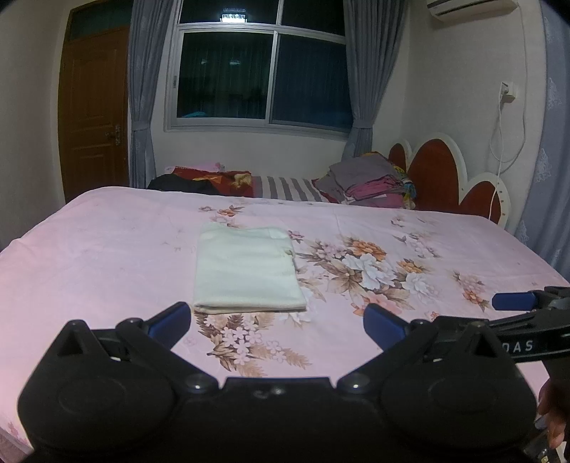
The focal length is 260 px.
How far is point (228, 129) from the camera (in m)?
2.050
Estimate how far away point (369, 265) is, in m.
0.569
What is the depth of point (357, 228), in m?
0.748
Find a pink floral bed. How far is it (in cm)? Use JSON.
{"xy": [107, 256], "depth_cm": 47.2}
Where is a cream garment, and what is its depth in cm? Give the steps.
Pixel: (246, 271)
Edge pixels: (195, 267), (296, 273)
Span in the image = sqrt((296 - 195)^2 + (273 - 267)^2) = 101 px
True span: about 17.3 cm
Distance from the camera = focal length * true span / span in the image = 260 * 17.3 / 101 = 44.5 cm
